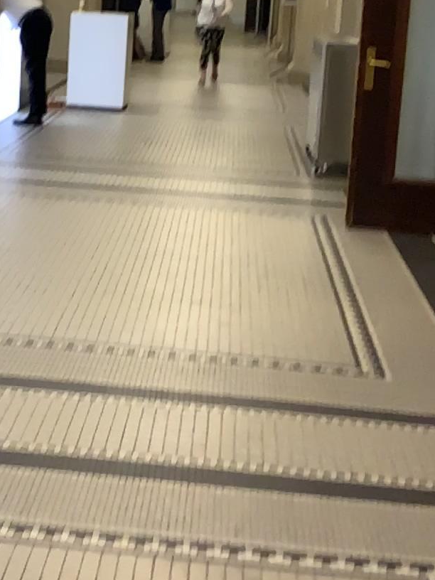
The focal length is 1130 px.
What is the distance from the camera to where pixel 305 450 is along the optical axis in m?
3.64

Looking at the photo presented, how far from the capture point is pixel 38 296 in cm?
501

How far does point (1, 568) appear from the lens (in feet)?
9.34

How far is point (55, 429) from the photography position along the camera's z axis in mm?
3648

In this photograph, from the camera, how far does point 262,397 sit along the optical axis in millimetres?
3998

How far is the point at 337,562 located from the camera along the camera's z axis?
9.89ft

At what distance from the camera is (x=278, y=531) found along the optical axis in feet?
10.3
